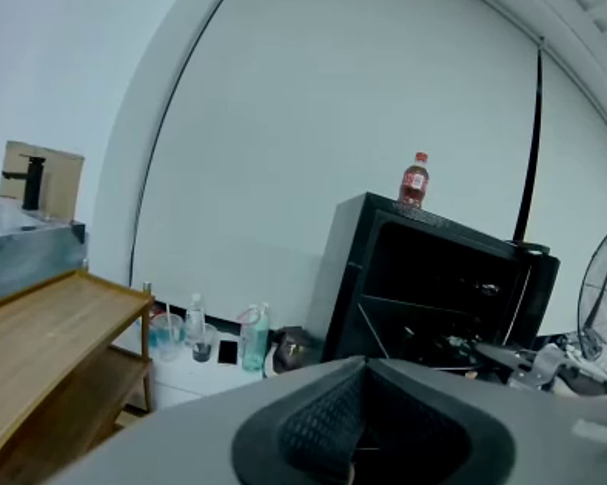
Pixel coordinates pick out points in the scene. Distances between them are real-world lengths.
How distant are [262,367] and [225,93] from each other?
3.465 feet

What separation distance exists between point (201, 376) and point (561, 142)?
2.228 m

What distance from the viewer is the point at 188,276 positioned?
0.908 metres

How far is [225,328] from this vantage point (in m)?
0.983

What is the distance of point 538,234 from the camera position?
2.871 ft

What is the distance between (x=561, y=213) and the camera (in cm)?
87.2

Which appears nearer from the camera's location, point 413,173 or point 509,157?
point 413,173

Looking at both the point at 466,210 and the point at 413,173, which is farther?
the point at 466,210

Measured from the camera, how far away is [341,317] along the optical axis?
34.5 centimetres

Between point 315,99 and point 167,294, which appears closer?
point 315,99

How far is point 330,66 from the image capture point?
2.646 ft

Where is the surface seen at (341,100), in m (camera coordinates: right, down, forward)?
(0.127, -0.556, 0.822)

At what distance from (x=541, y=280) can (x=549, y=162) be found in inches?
48.15

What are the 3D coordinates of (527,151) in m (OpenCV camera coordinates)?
(1.172, -0.512, 0.837)

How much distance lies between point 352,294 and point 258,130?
751mm

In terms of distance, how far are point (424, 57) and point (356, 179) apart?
2.236 feet

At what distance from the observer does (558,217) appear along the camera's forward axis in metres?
0.874

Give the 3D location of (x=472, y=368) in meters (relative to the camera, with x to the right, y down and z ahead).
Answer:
(0.210, 0.168, 0.226)

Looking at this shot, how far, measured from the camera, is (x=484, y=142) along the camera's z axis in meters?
0.834

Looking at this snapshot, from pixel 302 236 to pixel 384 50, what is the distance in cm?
87.6

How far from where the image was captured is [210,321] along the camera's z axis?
0.971 metres
